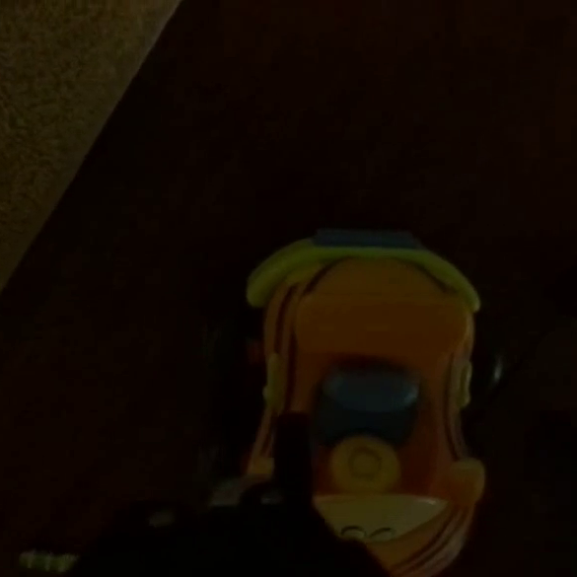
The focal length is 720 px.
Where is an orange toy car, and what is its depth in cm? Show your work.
Pixel: (368, 302)
Edges: (263, 407), (461, 409)
Apparent size = sqrt((461 - 263)**2 + (409 - 407)**2) = 198 px
Physical size ~ 5.9 cm
Distance = focal length * physical size / apparent size = 720 * 5.9 / 198 = 21.5 cm
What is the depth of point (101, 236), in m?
0.243
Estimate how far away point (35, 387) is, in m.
0.259
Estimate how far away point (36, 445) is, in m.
0.267
